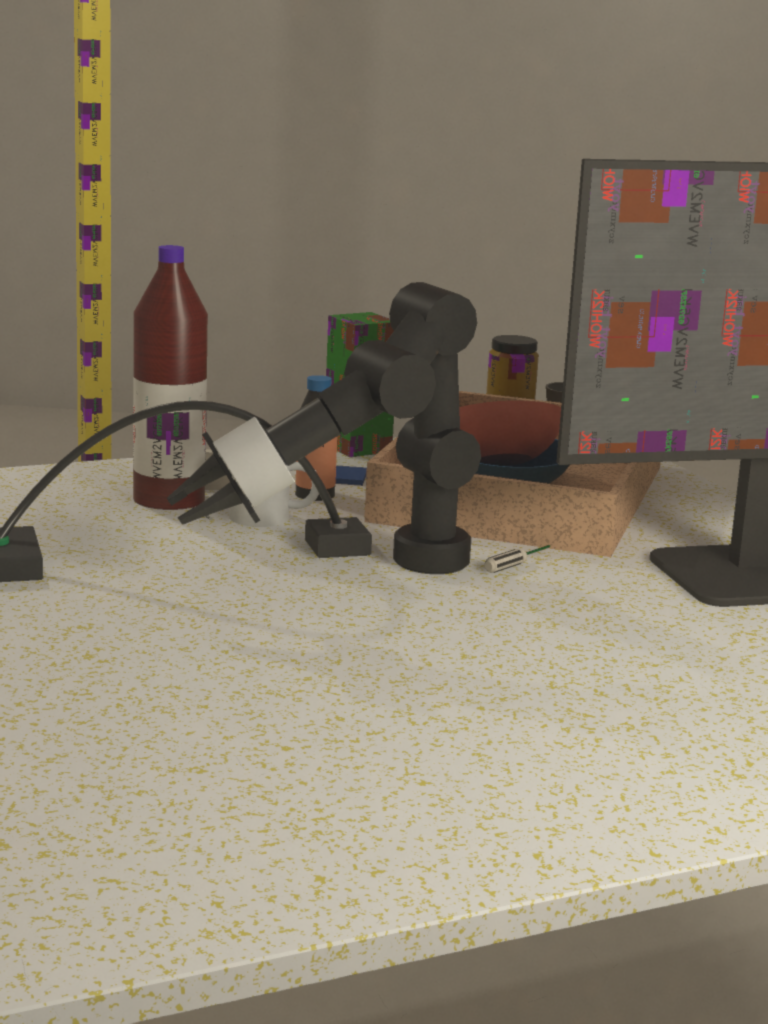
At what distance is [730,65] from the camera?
468.1 cm

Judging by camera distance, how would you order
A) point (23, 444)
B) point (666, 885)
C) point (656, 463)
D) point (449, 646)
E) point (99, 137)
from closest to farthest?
point (666, 885) → point (449, 646) → point (656, 463) → point (99, 137) → point (23, 444)

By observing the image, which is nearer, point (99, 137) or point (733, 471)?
point (99, 137)

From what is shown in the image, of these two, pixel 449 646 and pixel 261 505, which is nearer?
pixel 449 646

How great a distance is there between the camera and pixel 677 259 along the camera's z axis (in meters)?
1.74

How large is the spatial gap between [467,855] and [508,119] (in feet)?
12.40

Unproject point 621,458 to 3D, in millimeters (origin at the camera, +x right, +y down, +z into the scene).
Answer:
(255, -58, 1797)

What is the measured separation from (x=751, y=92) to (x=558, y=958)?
3044 mm

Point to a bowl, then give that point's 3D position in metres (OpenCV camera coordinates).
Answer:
(511, 429), at (0.159, -0.103, 2.085)

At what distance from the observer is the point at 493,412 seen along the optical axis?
2078 millimetres

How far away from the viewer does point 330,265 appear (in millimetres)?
4938

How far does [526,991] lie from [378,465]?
80.9 centimetres

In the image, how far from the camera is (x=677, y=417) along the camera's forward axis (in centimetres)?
179.9

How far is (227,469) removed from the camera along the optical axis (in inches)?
66.84

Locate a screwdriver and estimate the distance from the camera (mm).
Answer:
(509, 559), 1871 mm

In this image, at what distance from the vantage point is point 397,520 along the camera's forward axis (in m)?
2.00

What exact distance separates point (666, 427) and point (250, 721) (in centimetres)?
60.2

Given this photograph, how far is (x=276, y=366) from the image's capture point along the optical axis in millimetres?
5044

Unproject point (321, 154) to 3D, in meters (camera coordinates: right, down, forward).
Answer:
(-0.181, -1.036, 4.841)
